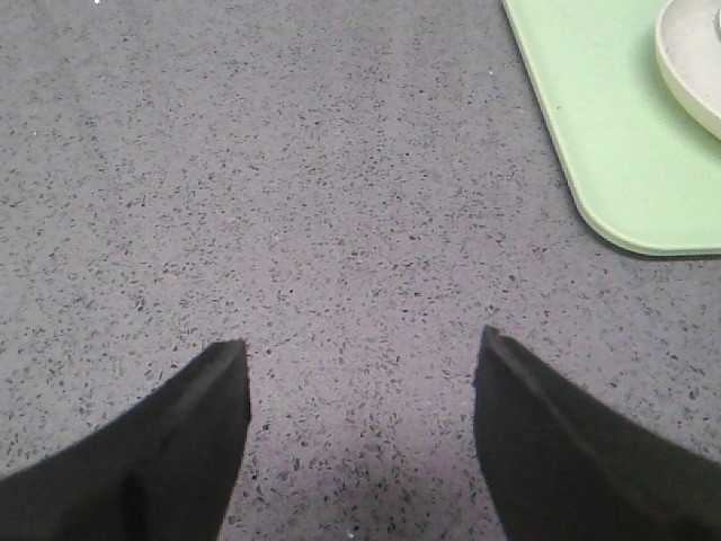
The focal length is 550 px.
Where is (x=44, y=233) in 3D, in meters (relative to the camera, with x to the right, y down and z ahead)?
(-0.161, -0.006, 0.283)

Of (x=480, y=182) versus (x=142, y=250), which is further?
(x=480, y=182)

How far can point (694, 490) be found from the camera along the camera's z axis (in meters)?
0.064

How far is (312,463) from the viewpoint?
21.9 cm

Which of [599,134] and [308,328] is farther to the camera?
[599,134]

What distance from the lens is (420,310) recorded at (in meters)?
0.261

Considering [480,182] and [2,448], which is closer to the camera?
[2,448]

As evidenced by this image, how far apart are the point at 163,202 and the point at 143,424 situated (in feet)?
0.765

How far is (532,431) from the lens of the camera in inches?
3.53

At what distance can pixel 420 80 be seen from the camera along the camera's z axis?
36.3 centimetres

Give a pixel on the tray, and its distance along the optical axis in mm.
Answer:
[608,147], 328 mm

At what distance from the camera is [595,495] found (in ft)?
0.236

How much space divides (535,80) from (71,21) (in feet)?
1.052

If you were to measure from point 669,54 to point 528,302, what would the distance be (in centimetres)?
22.1

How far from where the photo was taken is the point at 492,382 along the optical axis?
107 millimetres

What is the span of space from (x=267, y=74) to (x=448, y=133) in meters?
0.125

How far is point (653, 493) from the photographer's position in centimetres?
6.3

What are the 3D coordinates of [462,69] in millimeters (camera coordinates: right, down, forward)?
(68, -118, 371)
